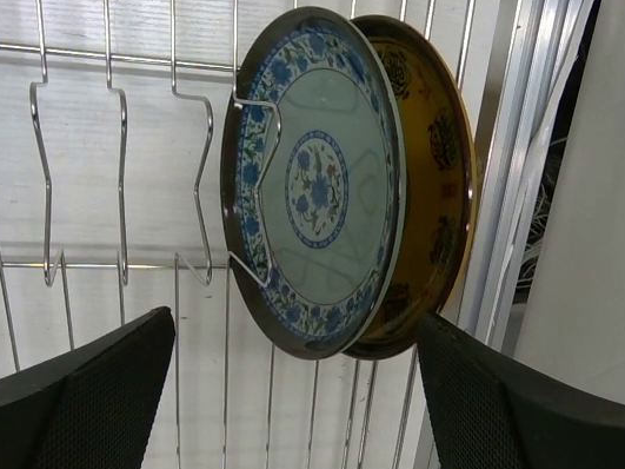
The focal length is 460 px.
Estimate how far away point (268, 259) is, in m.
0.252
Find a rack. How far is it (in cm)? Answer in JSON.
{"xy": [55, 265], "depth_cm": 27.6}
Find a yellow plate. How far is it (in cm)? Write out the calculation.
Pixel: (443, 177)
Edges: (411, 344), (416, 32)
Apparent size = √((416 - 411)² + (344 - 32)²) = 312 px
Real size ≈ 11.7 cm
Depth = focal length · real size / apparent size = 460 · 11.7 / 312 = 17.2 cm
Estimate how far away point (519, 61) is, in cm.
30.0
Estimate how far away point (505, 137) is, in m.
0.332
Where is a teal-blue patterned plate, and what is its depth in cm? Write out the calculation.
Pixel: (330, 213)
Edges: (313, 7), (313, 358)
Apparent size = 358 - 7 = 351 px
Real size ≈ 14.2 cm
Depth = focal length · real size / apparent size = 460 · 14.2 / 351 = 18.6 cm
